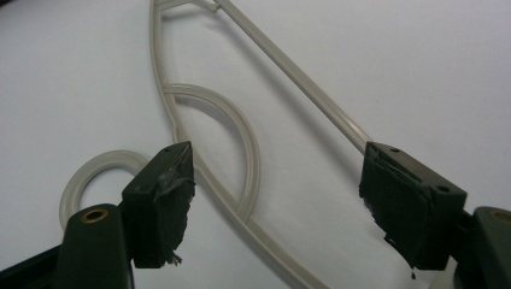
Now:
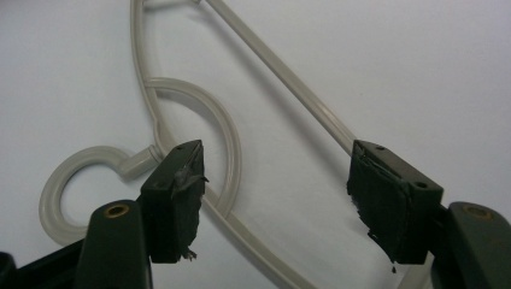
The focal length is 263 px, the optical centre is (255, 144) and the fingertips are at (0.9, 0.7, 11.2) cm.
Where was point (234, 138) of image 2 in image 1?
[252, 144]
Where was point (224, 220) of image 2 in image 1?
[244, 226]
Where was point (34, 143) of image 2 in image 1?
[54, 147]
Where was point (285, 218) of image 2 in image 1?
[304, 224]
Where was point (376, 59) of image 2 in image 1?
[389, 66]
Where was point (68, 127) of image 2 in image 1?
[87, 131]
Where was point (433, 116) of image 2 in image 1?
[449, 121]
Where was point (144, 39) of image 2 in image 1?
[162, 46]
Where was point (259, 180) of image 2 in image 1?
[278, 185]
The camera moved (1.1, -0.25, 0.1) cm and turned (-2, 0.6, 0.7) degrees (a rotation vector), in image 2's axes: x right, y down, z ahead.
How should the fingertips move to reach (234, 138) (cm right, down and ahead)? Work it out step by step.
Match in image 1: (252, 144)
Lens distortion: small
Corrected for the turn = (252, 144) rotated by (2, -0.6, -0.7) degrees = (249, 135)
Disparity in x = 249 − 234 = 15 px
Pixels from centre = 249 − 255 = -6 px
Depth = (focal length × move right − pixels from centre × move ahead) ÷ disparity = (263 × 1.1 − (-6) × 0.1) ÷ 15 = (289.3 − (-0.6)) ÷ 15 = 289.9 ÷ 15 = 19.3 cm
Right of the camera = (x − centre x) × depth ÷ focal length = (234 − 255) × 19.3 ÷ 263 = -1.5 cm
Down from the camera = (y − centre y) × depth ÷ focal length = (138 − 144) × 19.3 ÷ 263 = -0.4 cm
Offset = (right, down, depth) − fingertips = (-1.5, -0.4, 19.3) − (0.9, 0.7, 11.2) = (-2.4, -1.1, 8.1) cm
Between the fingers? no
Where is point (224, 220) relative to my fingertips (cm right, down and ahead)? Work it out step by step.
Match in image 1: (244, 226)
Lens distortion: small
Corrected for the turn = (244, 226) rotated by (2, -0.6, -0.7) degrees = (242, 216)
Disparity in x = 242 − 224 = 18 px
Pixels from centre = 242 − 255 = -13 px
Depth = (focal length × move right − pixels from centre × move ahead) ÷ disparity = (263 × 1.1 − (-13) × 0.1) ÷ 18 = (289.3 − (-1.3)) ÷ 18 = 290.6 ÷ 18 = 16.1 cm
Right of the camera = (x − centre x) × depth ÷ focal length = (224 − 255) × 16.1 ÷ 263 = -1.9 cm
Down from the camera = (y − centre y) × depth ÷ focal length = (220 − 144) × 16.1 ÷ 263 = 4.7 cm
Offset = (right, down, depth) − fingertips = (-1.9, 4.7, 16.1) − (0.9, 0.7, 11.2) = (-2.8, 4.0, 4.9) cm
Between the fingers? no
